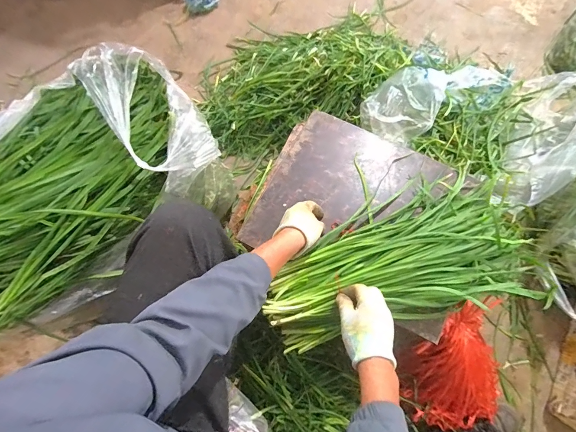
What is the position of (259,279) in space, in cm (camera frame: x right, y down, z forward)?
(-4.2, 9.4, 48.3)

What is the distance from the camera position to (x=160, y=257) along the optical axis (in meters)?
0.457

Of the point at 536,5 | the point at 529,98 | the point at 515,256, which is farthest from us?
the point at 536,5

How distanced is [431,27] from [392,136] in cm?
68.2

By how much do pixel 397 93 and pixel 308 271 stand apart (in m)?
0.572

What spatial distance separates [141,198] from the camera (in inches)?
24.39

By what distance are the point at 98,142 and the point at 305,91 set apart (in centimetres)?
61.0

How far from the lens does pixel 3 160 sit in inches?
23.30

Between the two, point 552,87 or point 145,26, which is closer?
point 552,87

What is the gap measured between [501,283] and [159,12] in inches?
62.36

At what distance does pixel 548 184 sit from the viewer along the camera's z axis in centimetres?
76.8

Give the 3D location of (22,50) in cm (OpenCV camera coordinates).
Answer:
(-103.1, -64.2, 130.7)

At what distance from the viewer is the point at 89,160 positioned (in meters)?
0.601

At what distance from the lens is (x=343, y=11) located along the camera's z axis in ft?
4.352

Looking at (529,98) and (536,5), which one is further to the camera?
(536,5)

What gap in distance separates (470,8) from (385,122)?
831mm

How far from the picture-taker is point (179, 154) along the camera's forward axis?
1.850 feet

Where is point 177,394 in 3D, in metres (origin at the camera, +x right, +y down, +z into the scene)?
(-0.125, 0.202, 0.372)

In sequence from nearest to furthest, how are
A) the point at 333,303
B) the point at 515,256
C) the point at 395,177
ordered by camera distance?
the point at 333,303, the point at 515,256, the point at 395,177

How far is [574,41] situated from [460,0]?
433 millimetres

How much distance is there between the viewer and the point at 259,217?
709mm

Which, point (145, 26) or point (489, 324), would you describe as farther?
point (145, 26)

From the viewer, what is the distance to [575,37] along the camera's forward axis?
108.2 centimetres
